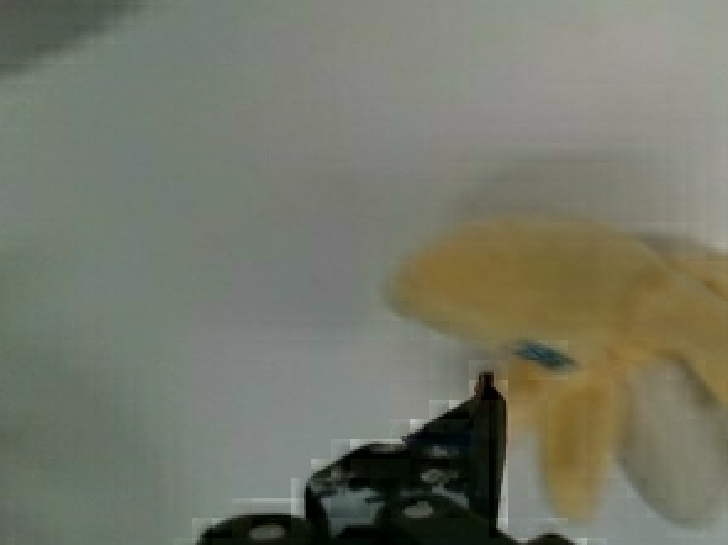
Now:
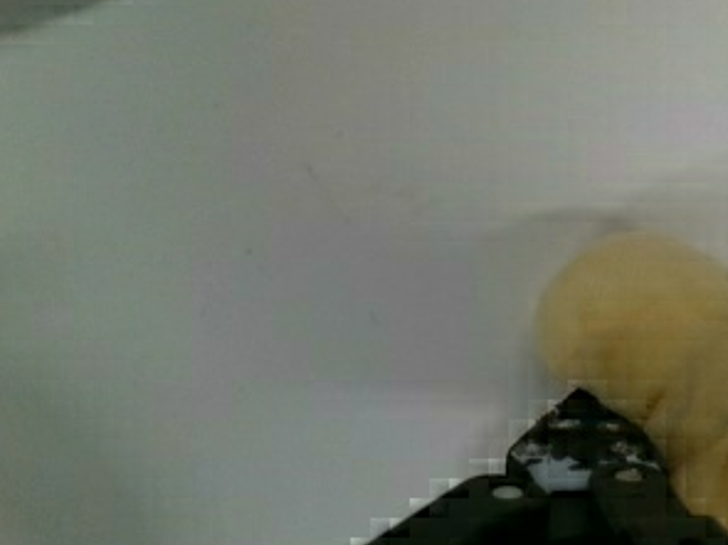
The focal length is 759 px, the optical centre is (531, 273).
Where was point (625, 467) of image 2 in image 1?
on the gripper
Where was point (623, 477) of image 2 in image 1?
on the gripper
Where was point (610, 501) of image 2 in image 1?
on the gripper
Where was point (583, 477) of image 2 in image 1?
on the gripper
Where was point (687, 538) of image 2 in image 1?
on the gripper
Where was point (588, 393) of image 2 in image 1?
on the gripper
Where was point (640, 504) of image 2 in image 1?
on the gripper
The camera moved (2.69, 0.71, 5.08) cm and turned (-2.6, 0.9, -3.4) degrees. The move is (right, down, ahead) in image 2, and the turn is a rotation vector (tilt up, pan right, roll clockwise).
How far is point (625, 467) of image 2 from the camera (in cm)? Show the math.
Same point in image 1: it moves with the camera, so can't triangulate
Depth by eye ≈ 11.6 cm
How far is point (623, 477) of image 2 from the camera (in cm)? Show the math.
Same point in image 1: it moves with the camera, so can't triangulate
Depth by eye ≈ 11.1 cm
